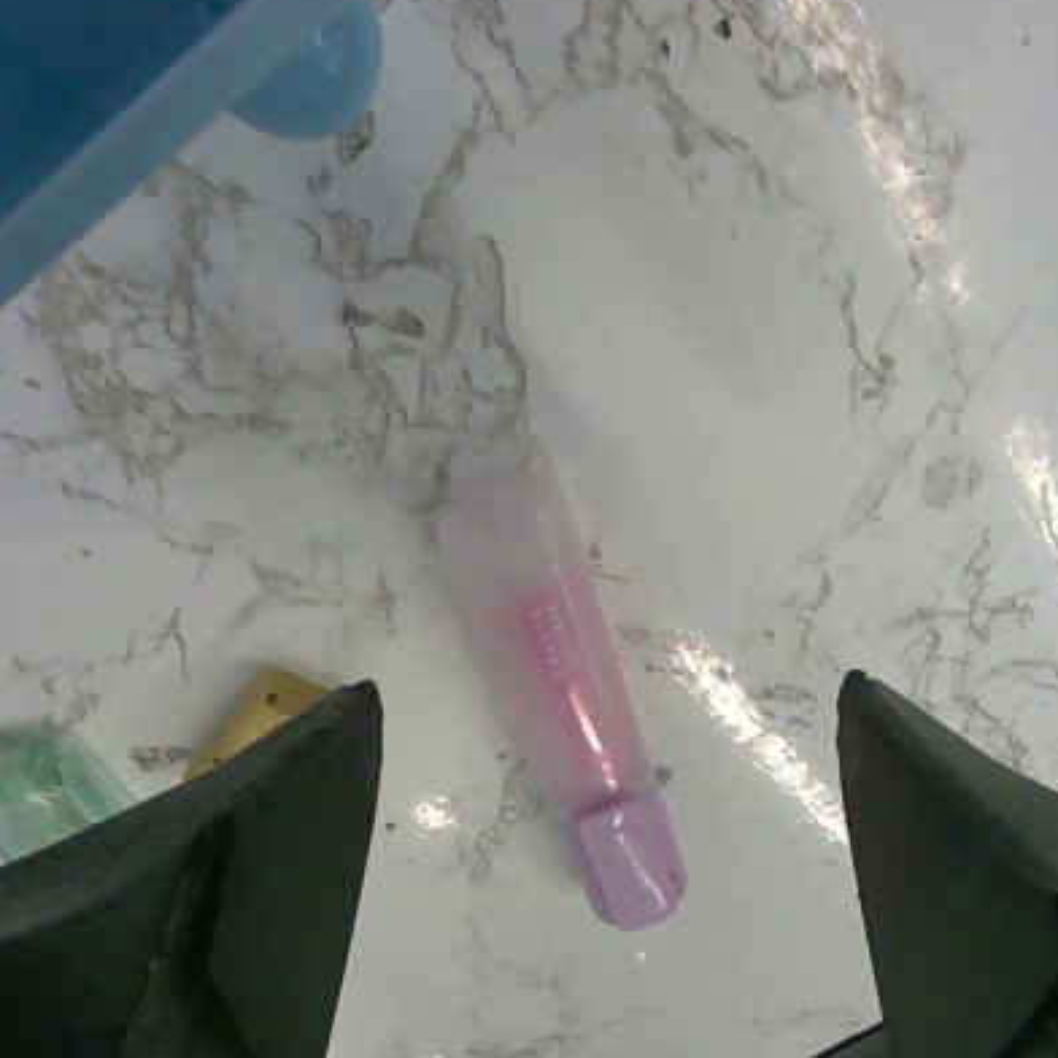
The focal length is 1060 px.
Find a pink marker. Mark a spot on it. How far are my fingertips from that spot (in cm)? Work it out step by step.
Where the fingertips would meet: at (605, 701), depth ≈ 14.9 cm
Pink marker: at (562, 697), depth ≈ 21.1 cm
Ahead = object depth − fingertip depth = 21.1 − 14.9 = 6.2 cm
Right of the fingertips ≈ -0.9 cm
Down from the fingertips ≈ 0.7 cm
Total distance = √(ahead² + right² + down²) = √(6.2² + (-0.9)² + 0.7²) = 6.3 cm
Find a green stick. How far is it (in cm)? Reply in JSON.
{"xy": [39, 784], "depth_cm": 19.6}
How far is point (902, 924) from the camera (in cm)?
11.4
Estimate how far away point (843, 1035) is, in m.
0.320
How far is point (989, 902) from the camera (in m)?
0.088
